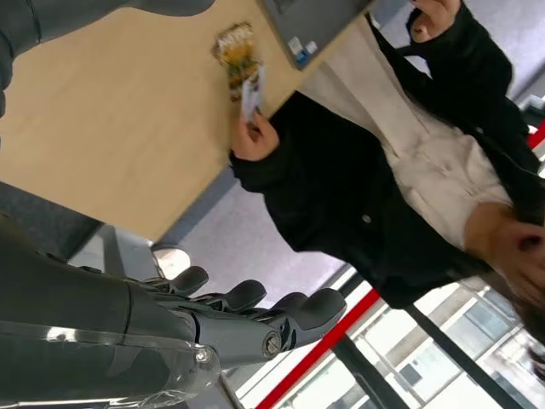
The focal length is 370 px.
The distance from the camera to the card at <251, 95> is 23 inches.
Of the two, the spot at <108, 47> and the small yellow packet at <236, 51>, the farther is the small yellow packet at <236, 51>.
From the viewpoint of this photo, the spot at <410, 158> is 28 inches away.
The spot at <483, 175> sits 27 inches from the camera.
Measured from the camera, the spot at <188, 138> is 23 inches away.
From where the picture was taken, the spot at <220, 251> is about 93 inches away.
